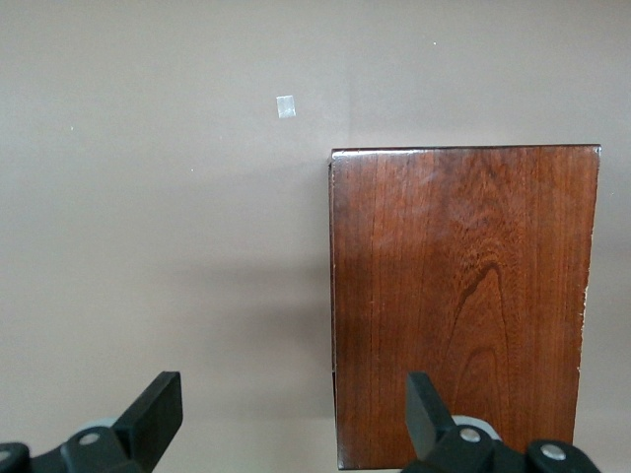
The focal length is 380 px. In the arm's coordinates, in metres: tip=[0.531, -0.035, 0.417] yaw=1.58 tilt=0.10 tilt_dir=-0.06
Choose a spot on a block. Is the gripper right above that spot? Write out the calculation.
Block: at (460, 245)
Going straight down, the gripper lands at: (313, 229)
Error right in the image ≈ 0.148 m
Error up in the image ≈ 0.014 m, ignoring height (the point only appears below the landing spot because of the viewpoint)
Image right, in the arm's axes = (cos(yaw), sin(yaw)) = (cos(1.58), sin(1.58)) = (-0.009, 1.000)
Image up, in the arm's axes = (-sin(yaw), cos(yaw)) = (-1.000, -0.009)
Move = error right × image right + error up × image up = 0.148 × (-0.009, 1.000) + 0.014 × (-1.000, -0.009) = (-0.015, 0.148) m
Target = tip + move = (0.531, -0.035) + (-0.015, 0.148) = (0.516, 0.113) m
Length of the move = √((-0.015)² + 0.148²) = 0.149 m
Lined up (within 0.02 m)? 0.149 ≥ 0.02, so no
